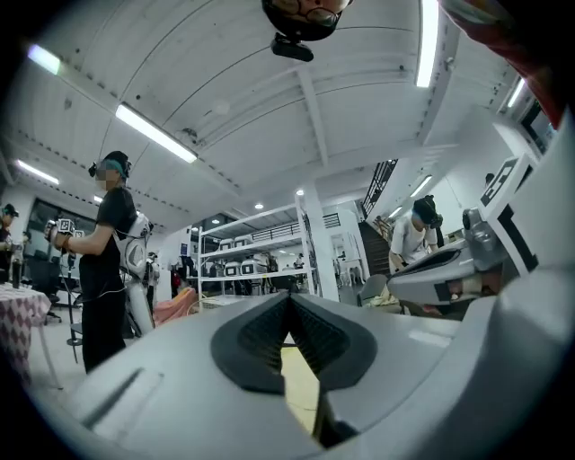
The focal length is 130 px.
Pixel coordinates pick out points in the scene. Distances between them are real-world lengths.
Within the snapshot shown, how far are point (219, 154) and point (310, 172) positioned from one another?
1.63 meters

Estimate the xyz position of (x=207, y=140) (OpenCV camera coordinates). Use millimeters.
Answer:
(-1097, -1198, 1541)

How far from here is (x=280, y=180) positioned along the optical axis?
2.60 m

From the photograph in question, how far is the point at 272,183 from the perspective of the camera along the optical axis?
263.6 cm

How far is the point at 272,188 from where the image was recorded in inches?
103.71

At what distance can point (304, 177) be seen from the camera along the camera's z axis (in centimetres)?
249.7

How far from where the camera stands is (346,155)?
7.572 feet

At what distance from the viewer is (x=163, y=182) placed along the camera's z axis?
5.950 ft

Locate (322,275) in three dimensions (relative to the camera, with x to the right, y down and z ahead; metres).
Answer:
(0.536, 0.728, 1.897)

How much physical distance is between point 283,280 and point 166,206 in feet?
9.45

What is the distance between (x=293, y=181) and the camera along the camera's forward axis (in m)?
2.53

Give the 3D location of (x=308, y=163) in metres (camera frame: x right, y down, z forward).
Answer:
(0.446, -1.244, 2.489)

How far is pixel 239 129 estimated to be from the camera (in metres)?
1.57

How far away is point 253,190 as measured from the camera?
272.7 cm

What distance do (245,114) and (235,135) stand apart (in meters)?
0.33
